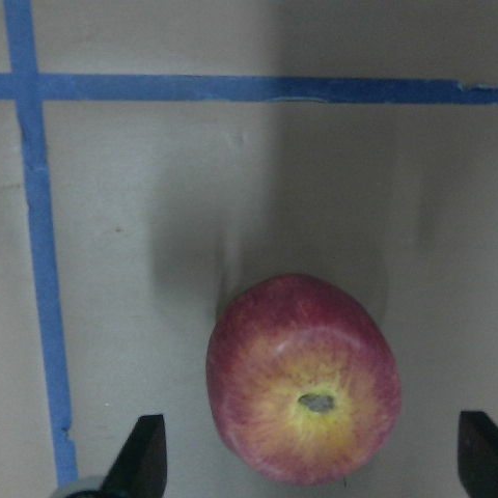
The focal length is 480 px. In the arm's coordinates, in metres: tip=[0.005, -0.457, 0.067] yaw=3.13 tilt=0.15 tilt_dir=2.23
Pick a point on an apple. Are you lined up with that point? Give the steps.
Apple: at (302, 379)
Spot straight below the gripper: (305, 412)
Gap right in the image ≈ -0.001 m
Gap up in the image ≈ 0.013 m
Image right, in the arm's axes = (cos(yaw), sin(yaw)) = (cos(3.13), sin(3.13)) = (-1.000, 0.012)
Image up, in the arm's axes = (-sin(yaw), cos(yaw)) = (-0.012, -1.000)
Move = gap right × image right + gap up × image up = -0.001 × (-1.000, 0.012) + 0.013 × (-0.012, -1.000) = (0.001, -0.013) m
New position = tip + move = (0.005, -0.457) + (0.001, -0.013) = (0.006, -0.470) m
Length of the move = √(0.001² + (-0.013)²) = 0.013 m
Lined up (within 0.02 m)? 0.013 < 0.02, so yes
